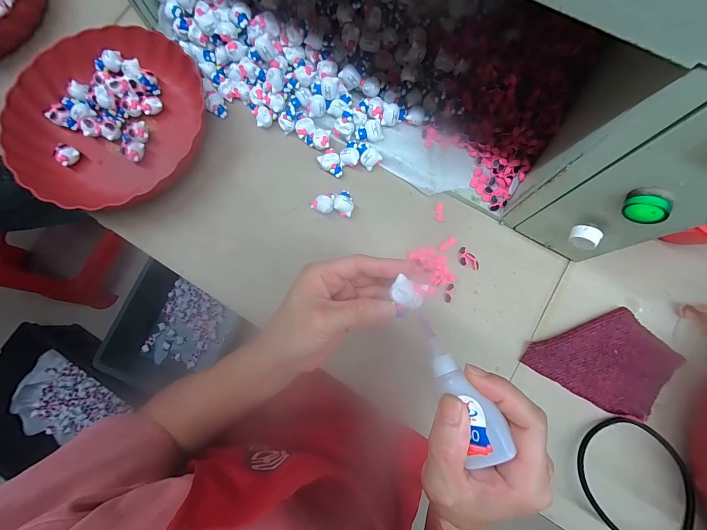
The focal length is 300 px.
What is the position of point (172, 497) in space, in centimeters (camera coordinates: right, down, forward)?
(-12.4, 16.0, 20.5)

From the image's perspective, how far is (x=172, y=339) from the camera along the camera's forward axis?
104.5cm

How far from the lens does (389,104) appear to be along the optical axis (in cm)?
37.2

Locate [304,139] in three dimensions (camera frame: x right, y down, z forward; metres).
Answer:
(-0.065, -0.168, 0.397)

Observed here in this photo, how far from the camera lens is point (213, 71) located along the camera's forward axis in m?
0.399

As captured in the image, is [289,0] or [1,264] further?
[1,264]

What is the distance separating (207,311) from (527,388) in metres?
1.001

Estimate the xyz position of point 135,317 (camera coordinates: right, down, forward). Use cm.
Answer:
(-69.7, 16.8, 95.1)

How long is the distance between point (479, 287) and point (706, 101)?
0.773 feet

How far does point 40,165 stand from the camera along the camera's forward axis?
0.366 m

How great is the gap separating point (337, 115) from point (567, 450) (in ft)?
1.576

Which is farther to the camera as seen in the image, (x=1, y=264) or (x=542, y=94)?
(x=1, y=264)

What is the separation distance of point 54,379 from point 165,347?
35.3 centimetres

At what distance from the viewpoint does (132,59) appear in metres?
0.405

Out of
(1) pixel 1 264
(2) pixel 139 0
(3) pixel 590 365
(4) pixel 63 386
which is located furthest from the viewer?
(4) pixel 63 386

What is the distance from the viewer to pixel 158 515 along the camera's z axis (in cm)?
18.9

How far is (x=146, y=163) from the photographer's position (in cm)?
40.4

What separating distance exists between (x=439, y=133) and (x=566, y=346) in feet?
0.979

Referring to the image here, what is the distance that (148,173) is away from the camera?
1.327ft

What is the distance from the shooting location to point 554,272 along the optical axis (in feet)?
1.206

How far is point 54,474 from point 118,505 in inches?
2.22

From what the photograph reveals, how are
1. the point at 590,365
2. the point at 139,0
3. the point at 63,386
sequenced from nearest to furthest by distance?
the point at 590,365
the point at 139,0
the point at 63,386

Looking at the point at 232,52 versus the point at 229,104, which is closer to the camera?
the point at 232,52
